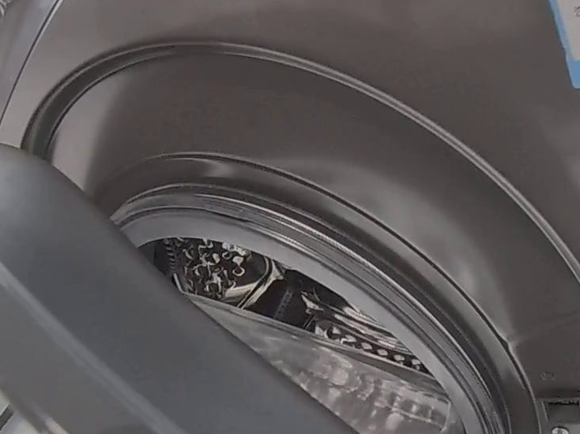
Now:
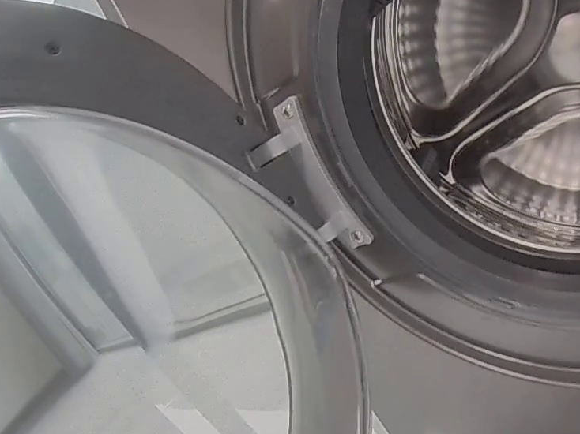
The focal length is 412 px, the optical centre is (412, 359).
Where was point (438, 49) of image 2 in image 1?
hidden
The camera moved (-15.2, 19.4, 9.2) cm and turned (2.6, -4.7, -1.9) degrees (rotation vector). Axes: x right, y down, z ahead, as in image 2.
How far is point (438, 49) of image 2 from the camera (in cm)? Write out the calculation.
Match in image 1: hidden, so can't triangulate
Estimated depth ≈ 44.5 cm
